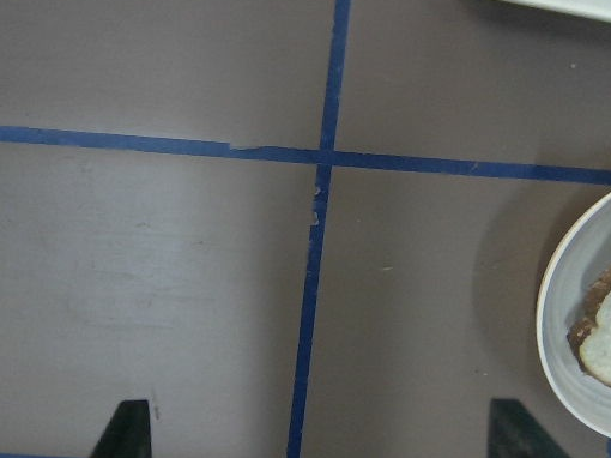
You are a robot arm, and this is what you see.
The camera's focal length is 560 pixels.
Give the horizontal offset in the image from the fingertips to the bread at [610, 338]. right by 210 millimeters
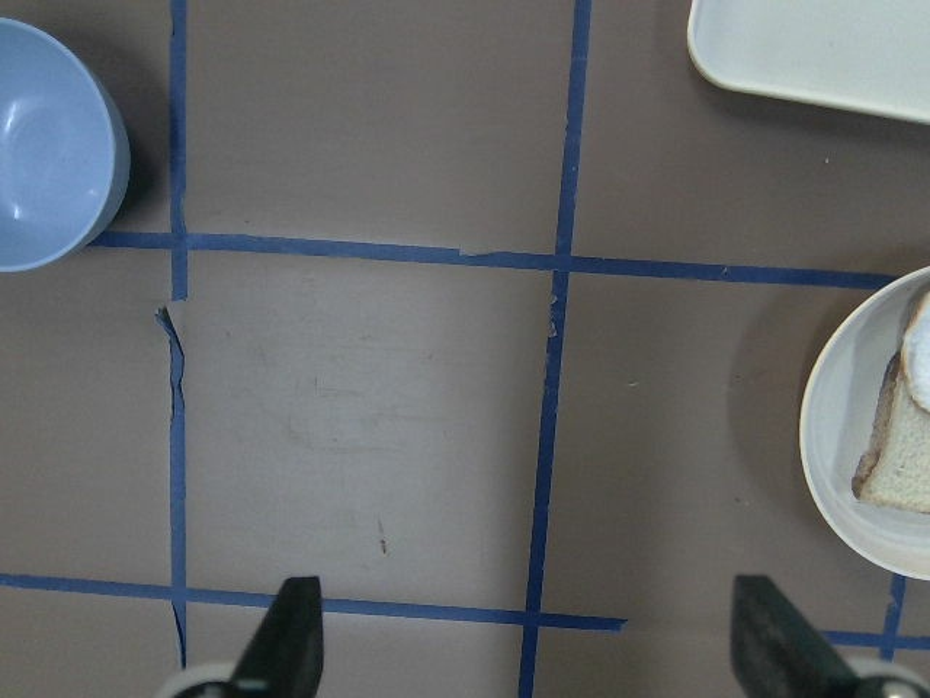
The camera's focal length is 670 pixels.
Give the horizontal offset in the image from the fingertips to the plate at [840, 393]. right by 217 millimeters
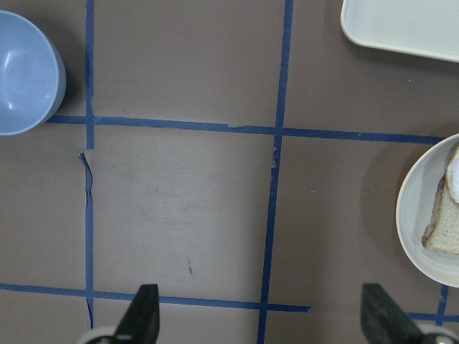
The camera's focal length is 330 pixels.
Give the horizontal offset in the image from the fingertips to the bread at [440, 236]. right by 248 millimeters
